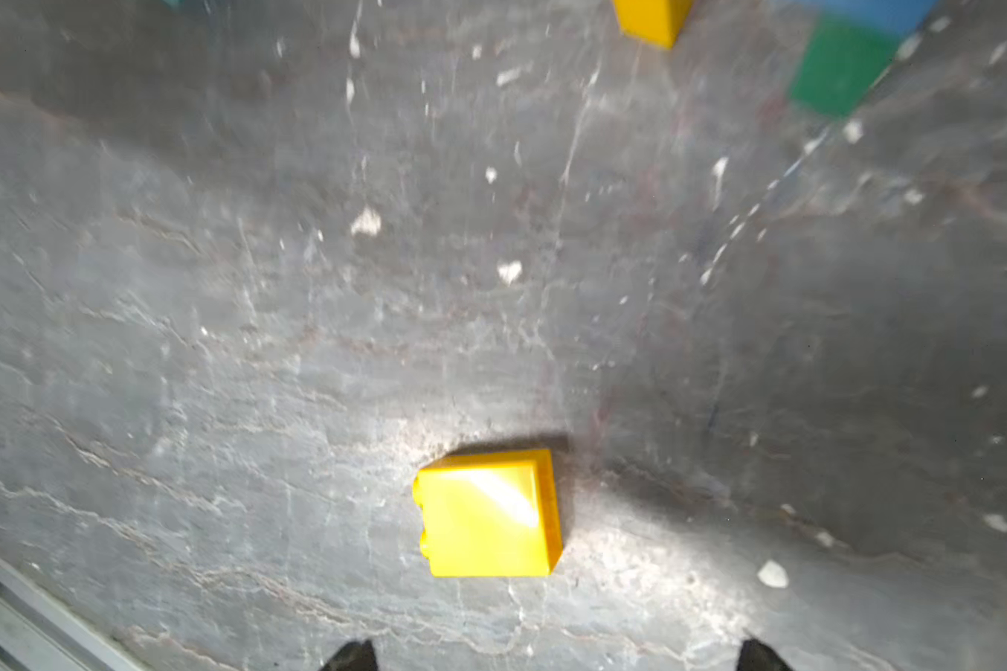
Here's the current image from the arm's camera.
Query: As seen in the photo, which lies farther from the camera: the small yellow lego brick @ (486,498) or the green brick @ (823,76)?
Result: small yellow lego brick
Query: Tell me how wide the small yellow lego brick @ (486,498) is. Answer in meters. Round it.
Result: 0.04
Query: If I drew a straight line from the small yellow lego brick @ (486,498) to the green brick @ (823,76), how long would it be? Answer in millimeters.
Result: 131
